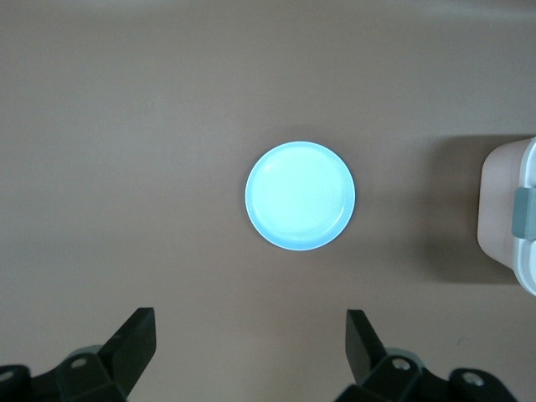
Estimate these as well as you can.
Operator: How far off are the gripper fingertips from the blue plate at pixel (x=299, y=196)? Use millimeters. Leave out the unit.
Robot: 406
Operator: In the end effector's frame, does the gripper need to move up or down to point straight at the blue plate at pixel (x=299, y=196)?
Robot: up
